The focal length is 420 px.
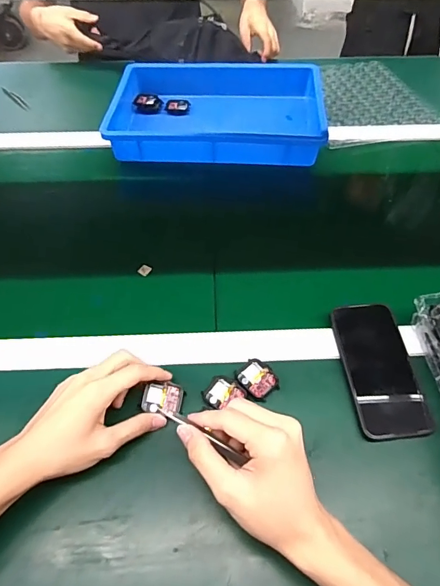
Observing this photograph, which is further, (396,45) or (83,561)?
(396,45)

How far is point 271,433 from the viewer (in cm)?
33.8

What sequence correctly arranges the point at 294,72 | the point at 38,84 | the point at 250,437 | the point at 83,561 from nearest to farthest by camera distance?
the point at 250,437 → the point at 83,561 → the point at 294,72 → the point at 38,84

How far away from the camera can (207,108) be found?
2.656ft

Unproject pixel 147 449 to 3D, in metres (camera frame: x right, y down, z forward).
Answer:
(-0.076, 0.166, 0.446)

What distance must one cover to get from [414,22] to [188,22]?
736 mm

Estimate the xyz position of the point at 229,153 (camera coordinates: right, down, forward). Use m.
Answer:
(0.017, -0.234, 0.694)

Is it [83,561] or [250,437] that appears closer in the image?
[250,437]

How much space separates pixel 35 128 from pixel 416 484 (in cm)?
91.7

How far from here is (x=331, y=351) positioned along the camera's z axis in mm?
498

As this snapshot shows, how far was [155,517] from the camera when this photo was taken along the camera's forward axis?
0.42m

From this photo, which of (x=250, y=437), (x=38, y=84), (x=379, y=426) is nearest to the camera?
(x=250, y=437)

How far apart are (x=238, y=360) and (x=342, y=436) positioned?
14.0 centimetres

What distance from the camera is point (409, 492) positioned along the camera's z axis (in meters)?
0.42

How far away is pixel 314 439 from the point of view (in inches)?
17.45

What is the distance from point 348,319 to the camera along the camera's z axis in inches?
19.97

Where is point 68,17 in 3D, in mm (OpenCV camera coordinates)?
(-322, -589, 885)

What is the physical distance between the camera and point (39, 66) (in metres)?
0.92

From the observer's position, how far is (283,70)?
0.79 meters

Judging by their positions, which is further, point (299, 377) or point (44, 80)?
point (44, 80)

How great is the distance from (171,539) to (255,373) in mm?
184

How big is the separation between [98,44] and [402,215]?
98.3 cm

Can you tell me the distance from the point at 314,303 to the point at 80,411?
333mm
